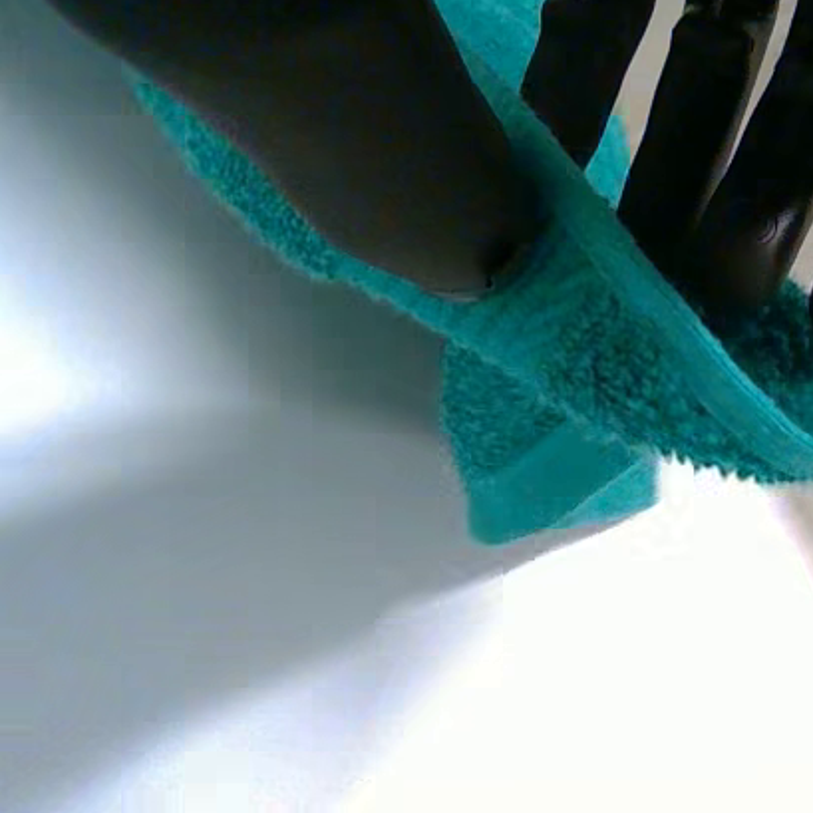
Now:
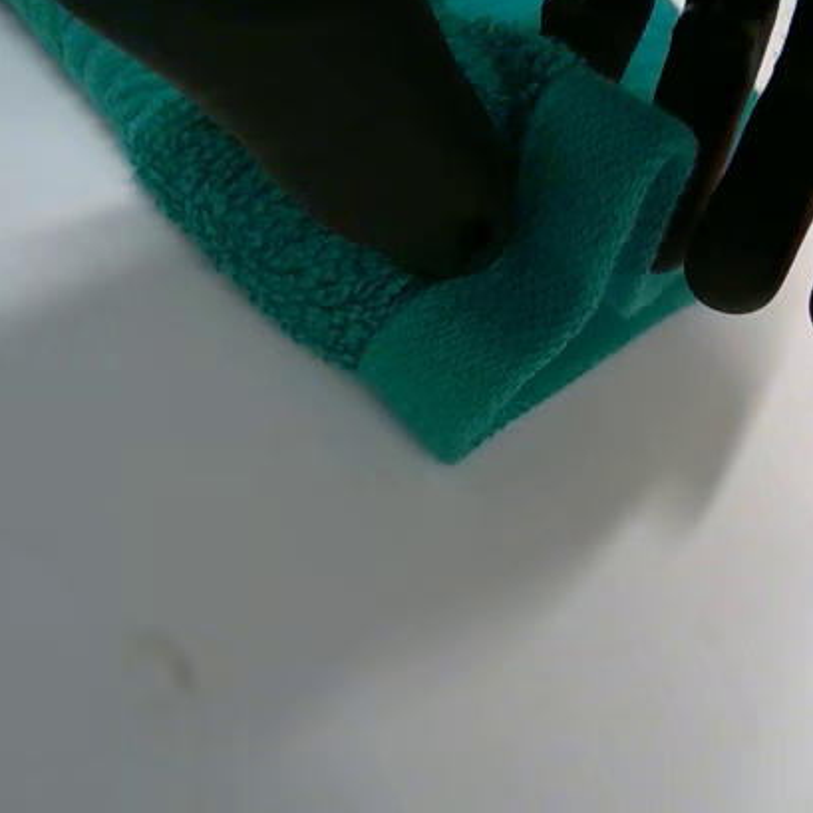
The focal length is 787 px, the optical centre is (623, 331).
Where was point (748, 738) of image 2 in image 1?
out of view
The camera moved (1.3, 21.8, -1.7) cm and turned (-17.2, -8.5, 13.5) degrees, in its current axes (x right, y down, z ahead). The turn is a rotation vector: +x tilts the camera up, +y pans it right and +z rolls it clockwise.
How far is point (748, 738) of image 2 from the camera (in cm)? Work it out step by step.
In image 1: out of view, so can't triangulate
Depth by eye ≈ 13.2 cm
